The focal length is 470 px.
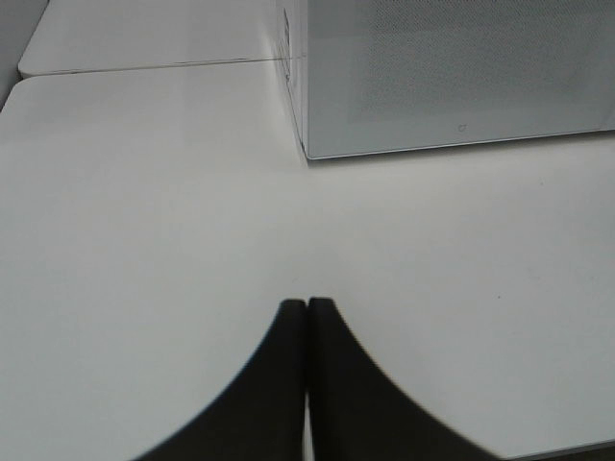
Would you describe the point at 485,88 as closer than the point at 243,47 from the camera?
Yes

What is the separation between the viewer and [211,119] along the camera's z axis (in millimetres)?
587

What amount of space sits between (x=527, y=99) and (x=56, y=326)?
49.9 centimetres

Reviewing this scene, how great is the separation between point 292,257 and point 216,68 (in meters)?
0.34

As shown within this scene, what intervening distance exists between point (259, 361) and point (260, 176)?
439 millimetres

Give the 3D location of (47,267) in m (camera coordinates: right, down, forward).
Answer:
(-0.237, 0.053, 0.439)

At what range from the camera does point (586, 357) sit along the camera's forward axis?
1.246 ft

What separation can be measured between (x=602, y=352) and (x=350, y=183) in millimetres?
269

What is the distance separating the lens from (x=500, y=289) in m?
0.42

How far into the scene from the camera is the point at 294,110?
0.57 meters

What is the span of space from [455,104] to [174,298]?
13.24 inches

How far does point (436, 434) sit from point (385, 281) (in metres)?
0.37

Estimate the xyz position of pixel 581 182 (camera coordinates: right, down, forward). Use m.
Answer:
(0.294, -0.028, 0.511)

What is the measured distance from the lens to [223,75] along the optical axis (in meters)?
0.65

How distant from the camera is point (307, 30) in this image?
1.354 ft

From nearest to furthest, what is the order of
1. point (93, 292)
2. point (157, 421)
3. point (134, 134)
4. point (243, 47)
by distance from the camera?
point (157, 421) → point (93, 292) → point (134, 134) → point (243, 47)

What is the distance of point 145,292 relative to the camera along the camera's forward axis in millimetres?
421

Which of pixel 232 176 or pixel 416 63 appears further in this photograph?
pixel 232 176

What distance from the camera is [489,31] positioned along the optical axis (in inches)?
17.14

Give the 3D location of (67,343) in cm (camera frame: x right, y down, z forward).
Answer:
(-19.3, 10.9, 38.9)

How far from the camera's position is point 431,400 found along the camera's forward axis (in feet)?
1.17

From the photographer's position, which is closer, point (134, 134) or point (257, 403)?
point (257, 403)

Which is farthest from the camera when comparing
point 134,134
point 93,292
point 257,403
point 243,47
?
point 243,47
